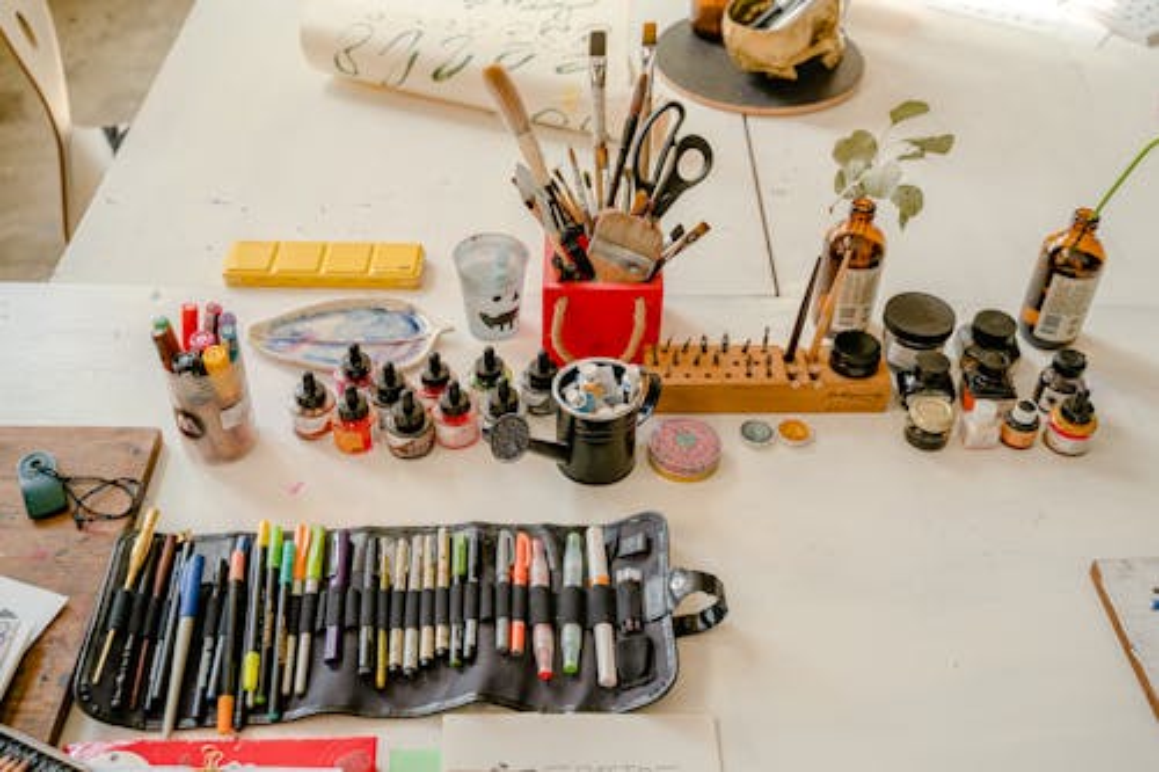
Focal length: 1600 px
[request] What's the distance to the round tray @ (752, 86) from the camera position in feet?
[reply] Looks like 5.6 feet.
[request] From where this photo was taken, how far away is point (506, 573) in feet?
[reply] It's roughly 3.9 feet from the lens.
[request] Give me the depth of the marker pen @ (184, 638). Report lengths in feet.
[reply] Approximately 3.7 feet.
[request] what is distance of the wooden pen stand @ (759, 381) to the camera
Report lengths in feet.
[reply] 4.3 feet.
